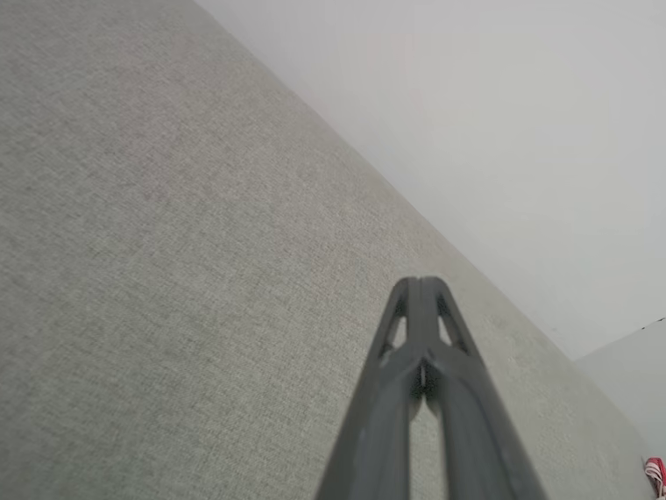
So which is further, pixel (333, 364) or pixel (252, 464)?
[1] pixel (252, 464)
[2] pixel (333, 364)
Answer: 2
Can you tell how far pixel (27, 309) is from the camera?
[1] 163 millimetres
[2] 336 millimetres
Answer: 1
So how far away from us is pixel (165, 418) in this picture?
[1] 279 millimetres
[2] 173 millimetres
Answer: 2
